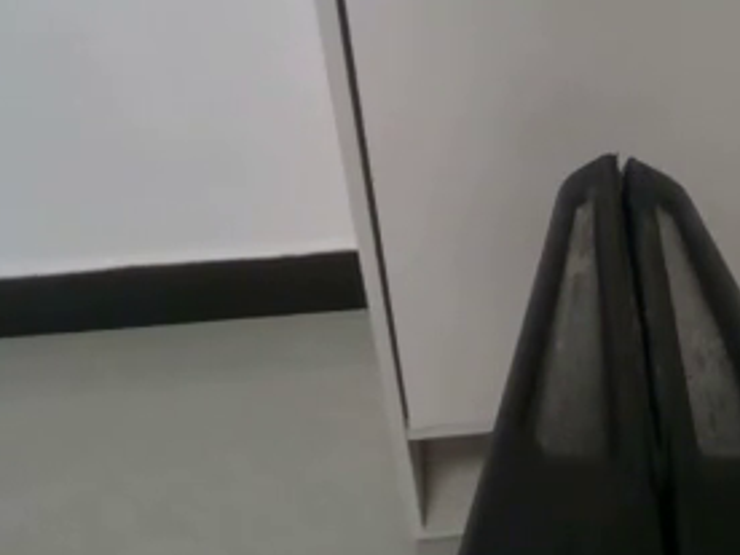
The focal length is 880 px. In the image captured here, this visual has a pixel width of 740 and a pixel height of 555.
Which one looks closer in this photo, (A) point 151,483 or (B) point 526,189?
(B) point 526,189

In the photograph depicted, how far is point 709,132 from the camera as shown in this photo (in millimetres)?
485

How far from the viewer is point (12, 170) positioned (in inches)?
33.46

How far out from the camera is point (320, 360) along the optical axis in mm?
901

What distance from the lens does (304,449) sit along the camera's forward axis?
837mm

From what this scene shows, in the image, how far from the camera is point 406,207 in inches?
21.07

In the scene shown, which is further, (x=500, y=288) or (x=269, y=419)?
(x=269, y=419)

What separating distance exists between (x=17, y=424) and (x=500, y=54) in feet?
2.080

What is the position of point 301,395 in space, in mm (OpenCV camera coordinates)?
(-60, 112, 875)

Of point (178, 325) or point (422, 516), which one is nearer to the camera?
point (422, 516)

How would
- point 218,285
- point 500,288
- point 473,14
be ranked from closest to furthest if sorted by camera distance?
1. point 473,14
2. point 500,288
3. point 218,285

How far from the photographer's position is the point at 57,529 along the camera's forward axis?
81.8 cm

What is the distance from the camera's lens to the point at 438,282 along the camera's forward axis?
58.1 centimetres

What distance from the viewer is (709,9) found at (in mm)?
431

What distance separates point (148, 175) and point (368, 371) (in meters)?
0.273

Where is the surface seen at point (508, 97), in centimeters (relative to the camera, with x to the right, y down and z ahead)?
(7.7, -10.0, 48.0)

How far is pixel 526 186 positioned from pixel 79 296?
558 millimetres

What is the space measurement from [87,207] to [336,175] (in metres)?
0.230

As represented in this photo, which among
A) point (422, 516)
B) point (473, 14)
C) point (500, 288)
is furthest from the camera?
point (422, 516)

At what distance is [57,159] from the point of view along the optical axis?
0.840 meters

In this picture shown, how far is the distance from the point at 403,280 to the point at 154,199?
0.372 m

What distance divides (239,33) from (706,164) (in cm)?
41.9

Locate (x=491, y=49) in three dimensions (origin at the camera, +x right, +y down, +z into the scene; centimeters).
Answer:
(6.5, -12.1, 45.7)
